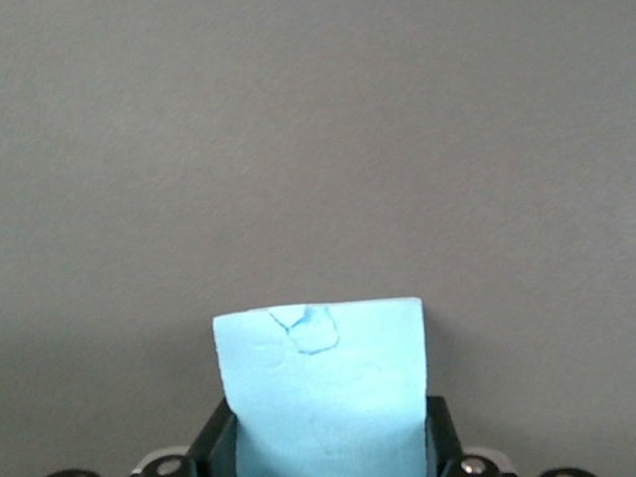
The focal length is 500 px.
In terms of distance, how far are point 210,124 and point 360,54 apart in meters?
0.068

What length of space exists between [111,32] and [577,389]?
240mm

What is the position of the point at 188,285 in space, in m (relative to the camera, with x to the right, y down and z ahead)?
(-0.052, 0.019, 0.205)

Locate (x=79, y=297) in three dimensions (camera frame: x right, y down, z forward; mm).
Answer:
(-96, 24, 210)

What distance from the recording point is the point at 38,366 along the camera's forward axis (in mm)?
209

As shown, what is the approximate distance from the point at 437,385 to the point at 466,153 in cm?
9.3

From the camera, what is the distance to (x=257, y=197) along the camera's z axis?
206 millimetres

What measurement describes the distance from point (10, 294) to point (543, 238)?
217mm

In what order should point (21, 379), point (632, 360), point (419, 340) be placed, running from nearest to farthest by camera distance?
point (419, 340), point (632, 360), point (21, 379)

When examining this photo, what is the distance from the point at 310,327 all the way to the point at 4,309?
144 mm

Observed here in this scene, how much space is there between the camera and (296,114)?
0.679ft

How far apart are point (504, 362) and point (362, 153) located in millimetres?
100

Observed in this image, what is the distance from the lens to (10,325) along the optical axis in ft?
0.694

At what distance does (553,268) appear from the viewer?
0.190m

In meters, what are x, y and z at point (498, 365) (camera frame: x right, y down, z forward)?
(0.070, 0.050, 0.189)

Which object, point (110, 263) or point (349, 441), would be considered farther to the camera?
point (110, 263)

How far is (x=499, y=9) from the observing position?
7.95 inches

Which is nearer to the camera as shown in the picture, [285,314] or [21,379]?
[285,314]

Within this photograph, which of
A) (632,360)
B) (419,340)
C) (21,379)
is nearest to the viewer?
(419,340)

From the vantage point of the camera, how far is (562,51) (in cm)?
19.8

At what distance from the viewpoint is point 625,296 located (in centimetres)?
18.6

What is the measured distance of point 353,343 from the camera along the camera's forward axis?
142 mm
